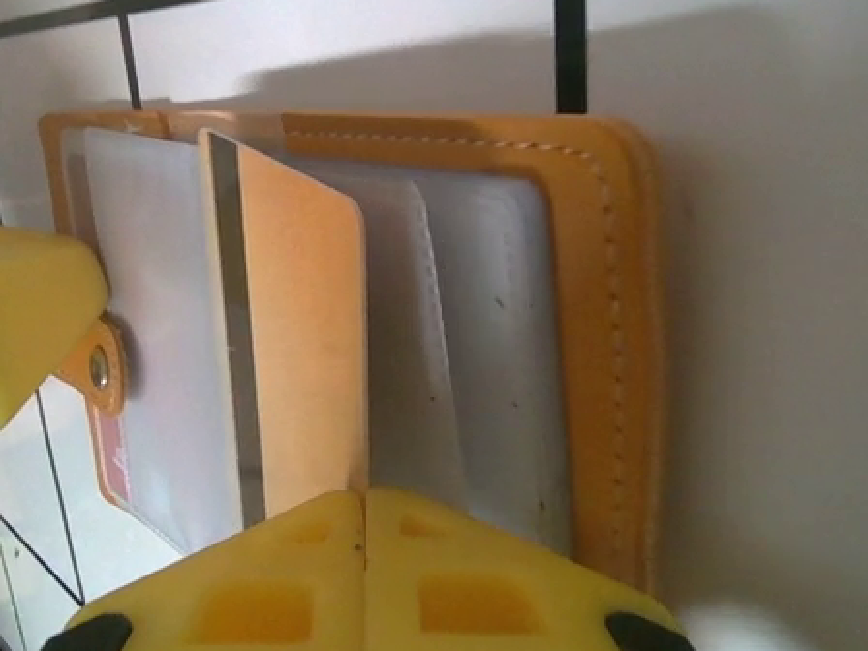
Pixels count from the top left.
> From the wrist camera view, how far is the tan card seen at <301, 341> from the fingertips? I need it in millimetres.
27 millimetres
